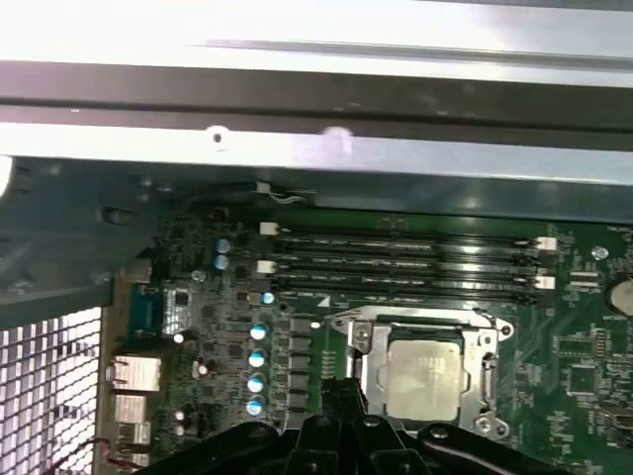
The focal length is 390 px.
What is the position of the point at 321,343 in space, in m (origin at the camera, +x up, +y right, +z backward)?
(-0.058, 0.004, -0.222)

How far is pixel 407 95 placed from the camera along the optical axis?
73mm

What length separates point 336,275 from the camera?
0.222 m

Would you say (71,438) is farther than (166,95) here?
Yes

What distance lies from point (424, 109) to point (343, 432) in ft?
0.287

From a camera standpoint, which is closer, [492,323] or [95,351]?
[95,351]

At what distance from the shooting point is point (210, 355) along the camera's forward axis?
22.2cm

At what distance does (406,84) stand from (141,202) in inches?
4.92

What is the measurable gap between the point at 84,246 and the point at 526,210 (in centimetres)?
19.8

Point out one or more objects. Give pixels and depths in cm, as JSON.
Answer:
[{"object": "motherboard socket", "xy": [425, 370], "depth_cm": 21.2}]

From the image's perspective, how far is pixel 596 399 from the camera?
219 mm

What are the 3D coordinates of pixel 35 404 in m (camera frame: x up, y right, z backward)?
(-0.061, -0.104, -0.145)

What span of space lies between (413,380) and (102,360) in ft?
0.523

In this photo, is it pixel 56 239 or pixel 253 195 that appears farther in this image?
pixel 253 195

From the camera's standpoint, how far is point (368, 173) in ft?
0.251

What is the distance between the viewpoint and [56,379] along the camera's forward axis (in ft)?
0.514

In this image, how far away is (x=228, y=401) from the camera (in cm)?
22.2

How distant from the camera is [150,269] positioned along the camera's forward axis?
0.200 m
